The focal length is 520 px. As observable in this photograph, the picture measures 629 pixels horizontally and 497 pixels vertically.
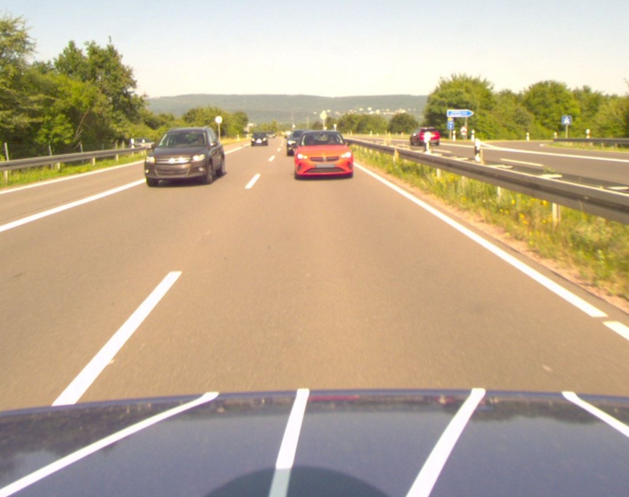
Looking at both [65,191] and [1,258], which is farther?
[65,191]

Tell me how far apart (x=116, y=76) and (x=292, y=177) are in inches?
1243

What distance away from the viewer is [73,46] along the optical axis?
40652 mm

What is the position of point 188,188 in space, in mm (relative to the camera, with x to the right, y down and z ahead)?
(-3697, -1775, 14880)

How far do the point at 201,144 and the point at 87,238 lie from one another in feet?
26.1

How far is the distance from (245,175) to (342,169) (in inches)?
139

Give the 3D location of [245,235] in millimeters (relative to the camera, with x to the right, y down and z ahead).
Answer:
(-1097, -242, 8204)

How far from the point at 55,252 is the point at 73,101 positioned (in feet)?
74.7

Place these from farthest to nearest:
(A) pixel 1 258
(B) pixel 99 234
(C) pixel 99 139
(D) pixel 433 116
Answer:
(D) pixel 433 116
(C) pixel 99 139
(B) pixel 99 234
(A) pixel 1 258

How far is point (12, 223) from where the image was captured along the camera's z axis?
395 inches

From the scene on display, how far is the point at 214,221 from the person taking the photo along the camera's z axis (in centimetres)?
949

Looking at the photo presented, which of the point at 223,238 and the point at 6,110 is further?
the point at 6,110

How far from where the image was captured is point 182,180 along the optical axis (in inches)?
545

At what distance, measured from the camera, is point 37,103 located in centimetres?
2483

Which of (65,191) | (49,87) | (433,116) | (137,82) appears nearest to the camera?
(65,191)

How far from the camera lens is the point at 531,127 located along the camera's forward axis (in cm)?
7539

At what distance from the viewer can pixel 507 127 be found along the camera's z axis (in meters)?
71.5

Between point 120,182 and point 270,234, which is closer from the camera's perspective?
point 270,234

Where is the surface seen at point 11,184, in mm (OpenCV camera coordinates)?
(-10350, -2189, 17345)

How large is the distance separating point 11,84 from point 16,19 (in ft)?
12.0

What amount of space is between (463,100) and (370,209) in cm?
5729

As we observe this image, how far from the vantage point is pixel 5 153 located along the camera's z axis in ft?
77.9

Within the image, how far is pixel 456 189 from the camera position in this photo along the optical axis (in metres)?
10.8
